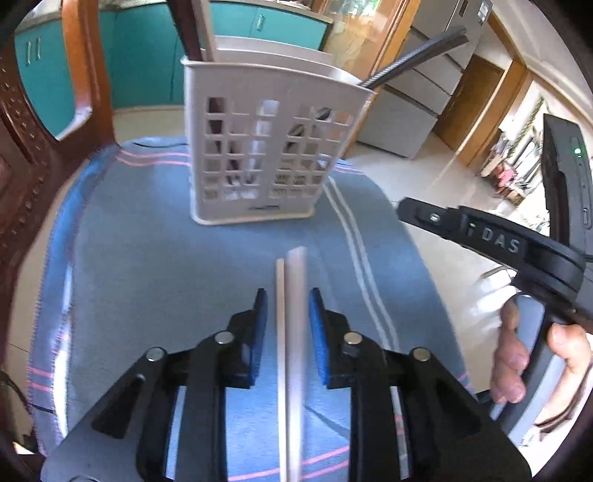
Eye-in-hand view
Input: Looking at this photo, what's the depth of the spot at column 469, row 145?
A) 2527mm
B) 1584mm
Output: A
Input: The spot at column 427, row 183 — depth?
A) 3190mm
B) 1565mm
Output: B
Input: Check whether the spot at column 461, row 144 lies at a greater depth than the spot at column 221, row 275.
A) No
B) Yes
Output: B
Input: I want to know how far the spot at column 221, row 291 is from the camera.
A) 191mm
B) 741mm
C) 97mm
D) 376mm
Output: A
